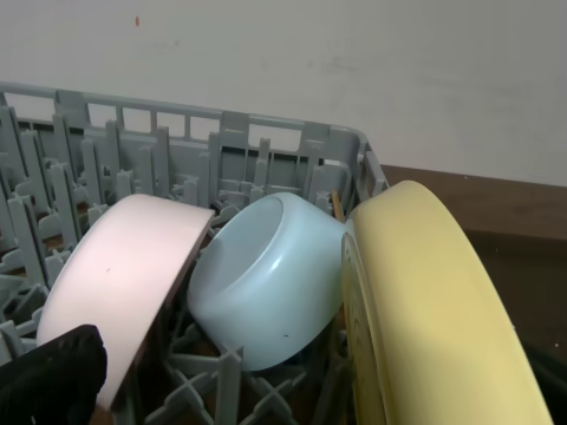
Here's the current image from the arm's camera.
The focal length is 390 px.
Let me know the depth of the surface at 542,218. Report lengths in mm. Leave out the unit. 529
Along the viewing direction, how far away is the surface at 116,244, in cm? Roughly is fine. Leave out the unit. 18
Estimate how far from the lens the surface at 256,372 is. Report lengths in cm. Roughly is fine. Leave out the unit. 26
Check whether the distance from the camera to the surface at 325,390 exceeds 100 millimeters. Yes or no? Yes.
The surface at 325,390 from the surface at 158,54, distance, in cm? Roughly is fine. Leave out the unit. 49
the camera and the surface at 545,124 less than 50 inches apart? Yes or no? Yes.
